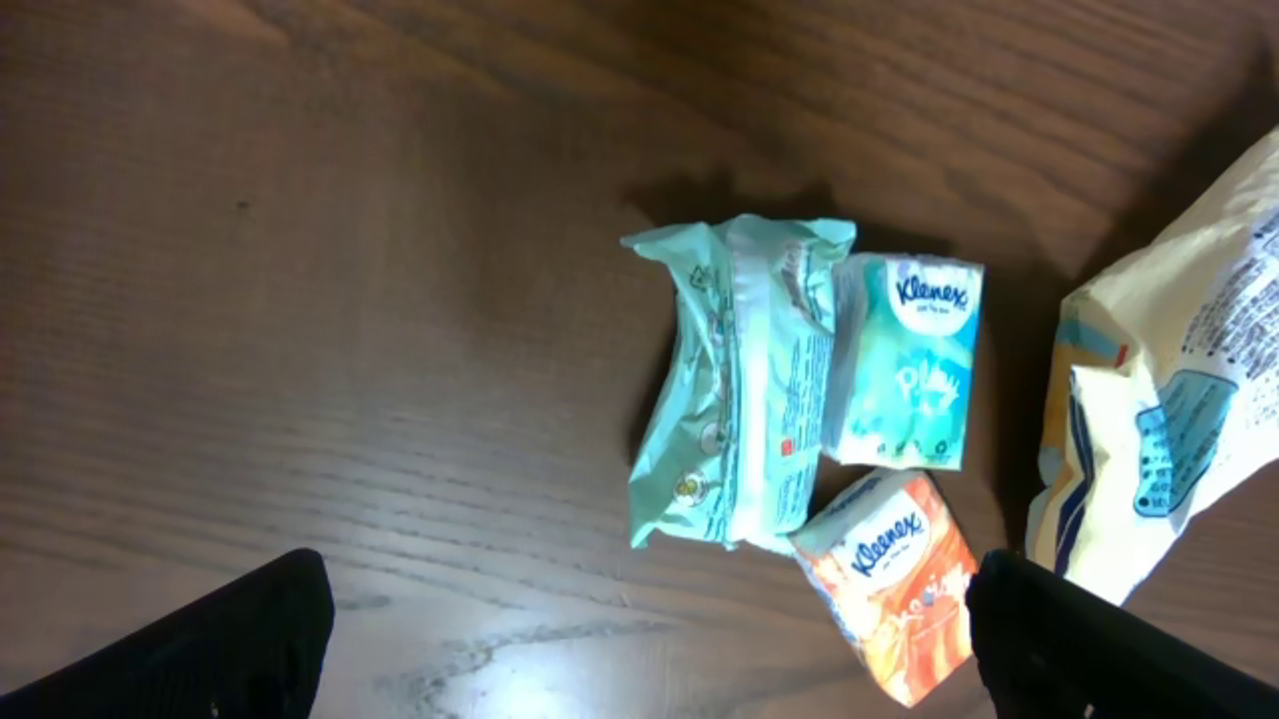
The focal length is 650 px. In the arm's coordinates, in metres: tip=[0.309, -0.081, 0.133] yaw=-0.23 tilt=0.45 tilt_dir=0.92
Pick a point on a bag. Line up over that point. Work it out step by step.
Bag: at (726, 466)
Spot straight below the gripper: (567, 435)
Offset right in the picture ≈ 0.048 m
Offset up in the picture ≈ -0.005 m
Picture right, in the arm's axes = (cos(yaw), sin(yaw)) = (cos(-0.23), sin(-0.23)) = (0.974, -0.228)
Picture up, in the arm's axes = (-sin(yaw), cos(yaw)) = (0.228, 0.974)
Move = offset right × picture right + offset up × picture up = 0.048 × (0.974, -0.228) + (-0.005) × (0.228, 0.974) = (0.046, -0.016) m
New position = tip + move = (0.309, -0.081) + (0.046, -0.016) = (0.355, -0.097) m
Distance to move = √(0.046² + (-0.016)²) = 0.049 m
Lined up to begin with (within 0.02 m)? 0.049 ≥ 0.02, so no
